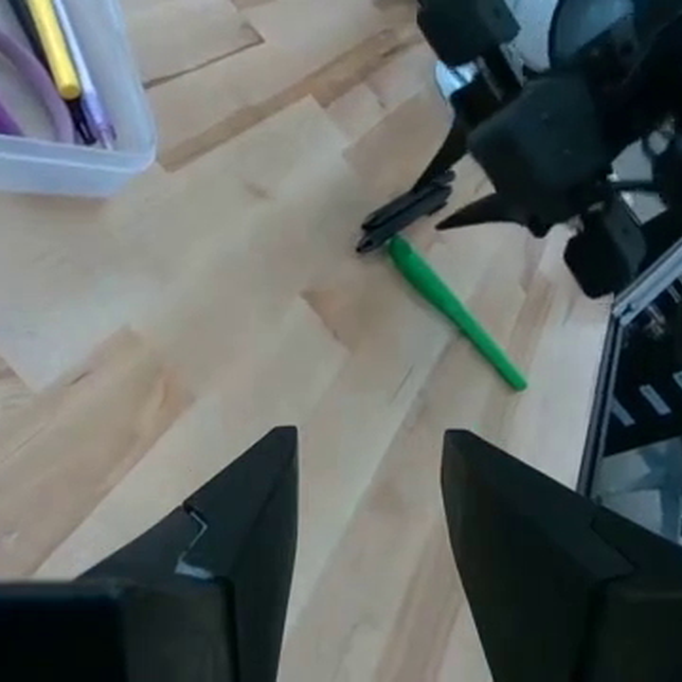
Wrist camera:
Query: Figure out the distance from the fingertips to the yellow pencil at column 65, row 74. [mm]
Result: roughly 240 millimetres
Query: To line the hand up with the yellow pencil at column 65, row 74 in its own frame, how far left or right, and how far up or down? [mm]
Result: left: 120 millimetres, up: 77 millimetres
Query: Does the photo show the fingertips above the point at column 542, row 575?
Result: yes
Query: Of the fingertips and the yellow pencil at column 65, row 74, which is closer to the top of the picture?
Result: the yellow pencil at column 65, row 74
